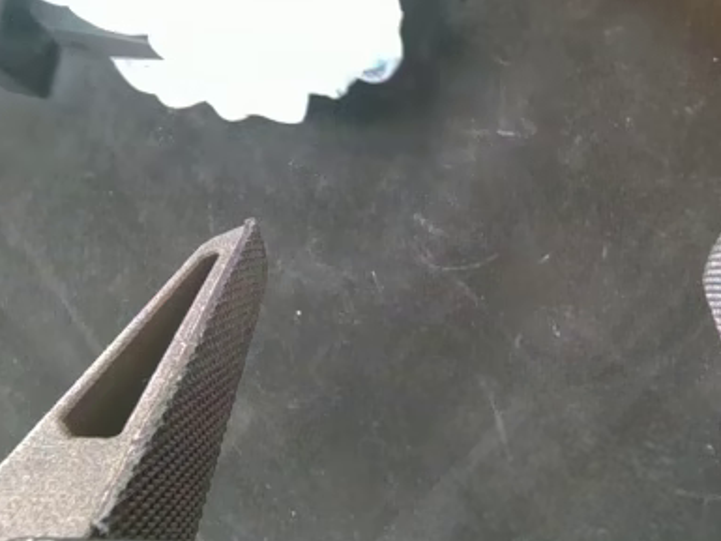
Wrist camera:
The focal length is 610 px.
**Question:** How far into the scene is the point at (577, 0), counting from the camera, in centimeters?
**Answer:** It's roughly 23.1 cm from the lens.

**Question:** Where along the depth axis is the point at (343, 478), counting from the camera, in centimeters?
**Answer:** Depth: 27.2 cm.

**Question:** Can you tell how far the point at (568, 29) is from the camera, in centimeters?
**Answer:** 23.2 cm or so.

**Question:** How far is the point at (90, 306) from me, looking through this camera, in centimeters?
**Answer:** It's about 34.2 cm away.

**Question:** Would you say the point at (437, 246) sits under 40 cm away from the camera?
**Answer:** yes

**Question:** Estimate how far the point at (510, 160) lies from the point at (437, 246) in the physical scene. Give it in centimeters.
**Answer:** They're about 4.7 cm apart.

